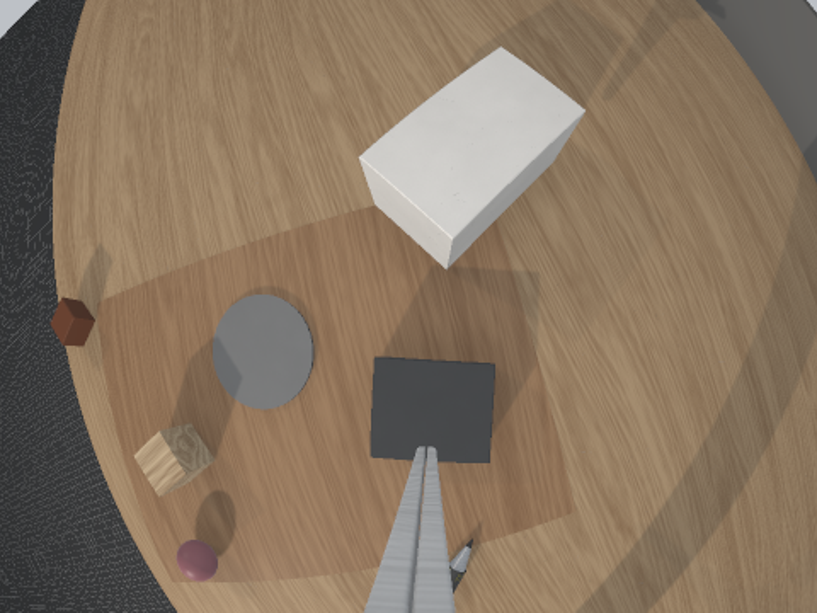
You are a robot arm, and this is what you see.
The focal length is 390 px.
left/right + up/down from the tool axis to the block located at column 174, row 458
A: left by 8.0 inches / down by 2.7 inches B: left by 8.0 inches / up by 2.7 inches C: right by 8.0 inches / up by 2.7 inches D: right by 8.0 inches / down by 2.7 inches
A: left by 8.0 inches / down by 2.7 inches
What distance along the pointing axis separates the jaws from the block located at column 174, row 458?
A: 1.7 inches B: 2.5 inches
B: 2.5 inches
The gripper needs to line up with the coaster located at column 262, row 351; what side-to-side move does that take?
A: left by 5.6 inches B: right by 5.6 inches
A: left by 5.6 inches
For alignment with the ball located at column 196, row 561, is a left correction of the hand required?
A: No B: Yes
B: Yes
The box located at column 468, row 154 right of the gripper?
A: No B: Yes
B: Yes
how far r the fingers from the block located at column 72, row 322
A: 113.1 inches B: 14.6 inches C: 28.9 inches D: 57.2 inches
B: 14.6 inches
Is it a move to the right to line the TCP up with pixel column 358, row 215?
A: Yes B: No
B: No
